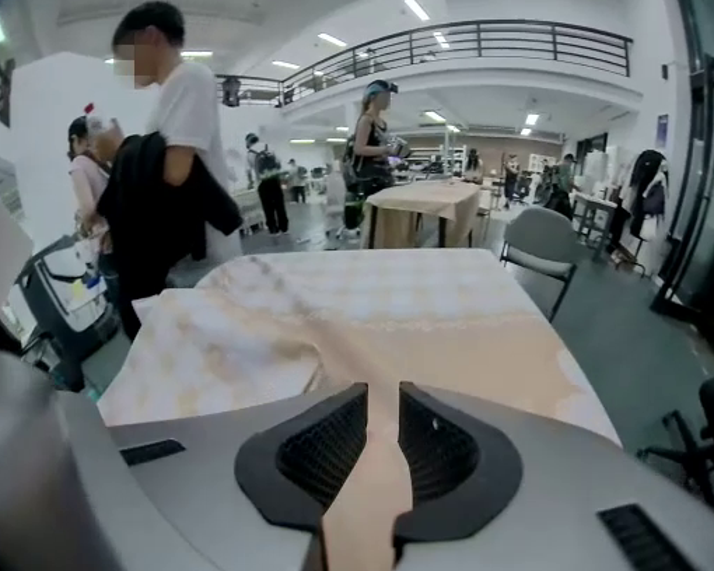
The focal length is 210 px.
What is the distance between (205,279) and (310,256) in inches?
10.71

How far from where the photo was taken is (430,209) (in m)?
1.19

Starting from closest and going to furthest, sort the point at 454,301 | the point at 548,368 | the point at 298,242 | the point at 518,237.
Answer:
the point at 548,368 → the point at 454,301 → the point at 518,237 → the point at 298,242

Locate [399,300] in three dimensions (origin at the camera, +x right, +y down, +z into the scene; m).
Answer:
(0.072, 0.025, 0.352)

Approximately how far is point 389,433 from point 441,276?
1.009 ft

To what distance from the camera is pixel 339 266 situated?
48.0 cm

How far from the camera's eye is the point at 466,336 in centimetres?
26.3

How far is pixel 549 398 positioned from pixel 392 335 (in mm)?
211

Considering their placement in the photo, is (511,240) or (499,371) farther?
(511,240)

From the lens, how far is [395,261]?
1.558ft

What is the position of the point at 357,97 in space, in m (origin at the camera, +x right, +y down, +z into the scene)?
(-0.073, -3.957, 3.578)

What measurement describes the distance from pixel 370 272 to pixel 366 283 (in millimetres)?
45

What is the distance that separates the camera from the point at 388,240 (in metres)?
1.90

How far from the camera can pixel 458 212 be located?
3.937ft

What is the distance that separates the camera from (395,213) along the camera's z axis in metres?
1.80

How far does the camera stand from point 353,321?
0.32 m

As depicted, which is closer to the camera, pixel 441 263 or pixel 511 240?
pixel 441 263

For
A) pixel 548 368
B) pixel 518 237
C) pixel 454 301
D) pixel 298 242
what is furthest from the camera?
pixel 298 242

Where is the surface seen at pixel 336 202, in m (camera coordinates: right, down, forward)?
(-0.312, -1.230, 3.011)

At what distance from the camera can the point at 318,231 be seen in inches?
134.30

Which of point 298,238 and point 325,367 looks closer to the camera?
point 325,367

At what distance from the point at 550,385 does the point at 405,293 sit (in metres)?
0.26

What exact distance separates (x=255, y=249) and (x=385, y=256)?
295.3cm
